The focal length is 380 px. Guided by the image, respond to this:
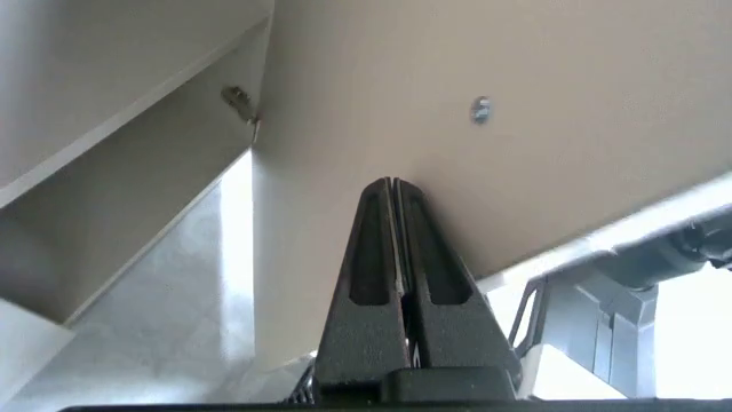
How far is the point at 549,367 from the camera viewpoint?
0.991 feet

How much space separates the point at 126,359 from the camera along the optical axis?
0.57 meters

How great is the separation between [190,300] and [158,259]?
0.305 feet

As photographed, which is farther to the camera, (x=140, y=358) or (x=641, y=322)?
(x=140, y=358)

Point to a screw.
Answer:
(480,111)

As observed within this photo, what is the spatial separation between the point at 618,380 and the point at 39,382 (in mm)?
725

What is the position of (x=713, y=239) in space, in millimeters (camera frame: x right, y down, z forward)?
(285, 23, 300)

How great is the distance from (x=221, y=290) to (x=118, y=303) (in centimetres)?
15.9

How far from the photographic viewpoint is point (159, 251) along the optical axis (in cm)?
65.8

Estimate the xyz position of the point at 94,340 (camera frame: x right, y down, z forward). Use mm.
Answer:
(-418, 200, 568)

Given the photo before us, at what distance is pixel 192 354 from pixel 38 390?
0.20 metres

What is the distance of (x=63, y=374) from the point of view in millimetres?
537

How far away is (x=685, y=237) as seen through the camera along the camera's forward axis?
1.044ft

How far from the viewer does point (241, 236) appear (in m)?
0.73

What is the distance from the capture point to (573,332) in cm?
33.3

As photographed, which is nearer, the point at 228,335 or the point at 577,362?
the point at 577,362

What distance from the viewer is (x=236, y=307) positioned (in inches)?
26.49
